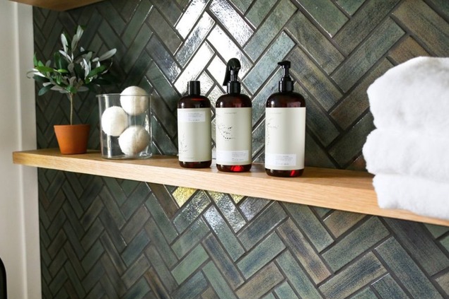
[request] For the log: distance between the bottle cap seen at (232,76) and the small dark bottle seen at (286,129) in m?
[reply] 0.17m
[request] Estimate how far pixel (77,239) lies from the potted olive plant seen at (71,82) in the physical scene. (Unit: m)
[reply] 0.45m
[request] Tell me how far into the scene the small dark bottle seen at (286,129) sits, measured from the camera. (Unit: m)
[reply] 1.19m
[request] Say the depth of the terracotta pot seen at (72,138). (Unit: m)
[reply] 1.67m
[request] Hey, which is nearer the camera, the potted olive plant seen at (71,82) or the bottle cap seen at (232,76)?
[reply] the bottle cap
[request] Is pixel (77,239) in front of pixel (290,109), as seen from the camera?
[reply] no
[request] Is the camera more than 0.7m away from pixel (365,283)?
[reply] yes
